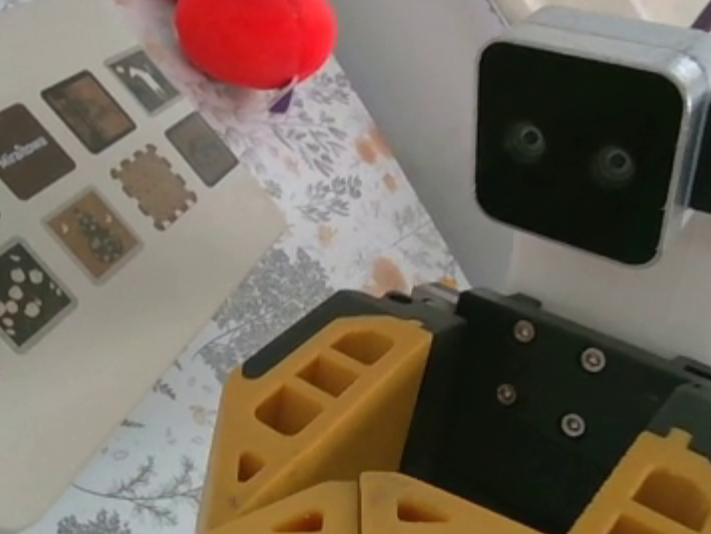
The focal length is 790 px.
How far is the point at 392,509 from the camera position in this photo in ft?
0.275

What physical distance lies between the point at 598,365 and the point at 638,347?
0.036ft

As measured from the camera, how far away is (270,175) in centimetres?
61.7

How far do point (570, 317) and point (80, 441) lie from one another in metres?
0.207

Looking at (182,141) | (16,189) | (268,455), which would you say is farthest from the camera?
(182,141)

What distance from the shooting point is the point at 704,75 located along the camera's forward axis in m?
0.138

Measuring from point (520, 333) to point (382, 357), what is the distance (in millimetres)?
34

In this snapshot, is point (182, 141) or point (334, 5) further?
point (334, 5)

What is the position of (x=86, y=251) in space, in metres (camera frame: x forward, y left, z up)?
(0.347, 0.119, 0.007)

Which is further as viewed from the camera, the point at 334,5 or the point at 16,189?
the point at 334,5

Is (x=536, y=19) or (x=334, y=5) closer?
(x=536, y=19)

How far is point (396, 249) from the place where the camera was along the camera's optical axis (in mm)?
704

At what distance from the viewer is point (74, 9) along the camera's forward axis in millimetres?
410

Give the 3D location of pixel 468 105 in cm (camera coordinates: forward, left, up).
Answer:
(82.1, -11.9, 17.1)

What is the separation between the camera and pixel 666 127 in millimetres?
141

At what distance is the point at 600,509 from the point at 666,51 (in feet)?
0.262

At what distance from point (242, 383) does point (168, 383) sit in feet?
1.061

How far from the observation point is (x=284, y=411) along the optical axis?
0.148 metres

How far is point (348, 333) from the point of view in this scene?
0.531 ft

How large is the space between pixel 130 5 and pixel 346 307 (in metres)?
0.492

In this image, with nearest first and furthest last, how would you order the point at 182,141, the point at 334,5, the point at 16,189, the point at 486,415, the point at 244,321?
the point at 486,415 → the point at 16,189 → the point at 182,141 → the point at 244,321 → the point at 334,5

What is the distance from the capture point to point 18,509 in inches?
10.95

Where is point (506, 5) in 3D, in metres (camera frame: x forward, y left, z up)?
(0.776, -0.151, 0.262)
